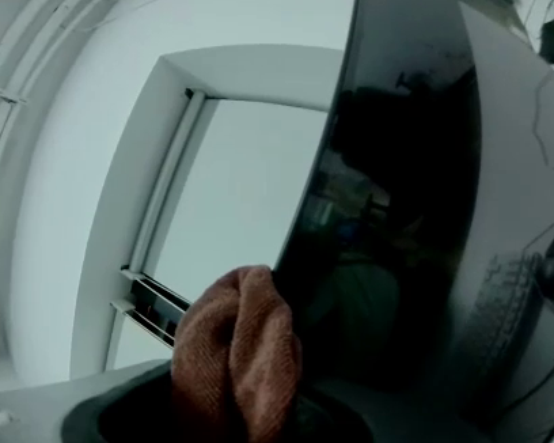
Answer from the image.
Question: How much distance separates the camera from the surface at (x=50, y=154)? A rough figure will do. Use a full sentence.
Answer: The z-distance from the camera to the surface at (x=50, y=154) is 0.60 m.

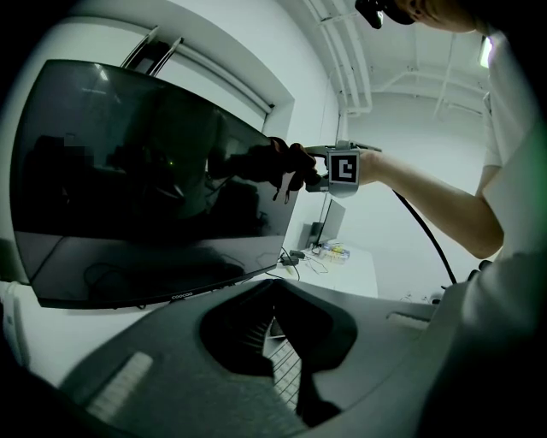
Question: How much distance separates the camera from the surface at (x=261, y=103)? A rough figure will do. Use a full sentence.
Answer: The z-distance from the camera to the surface at (x=261, y=103) is 0.70 m.

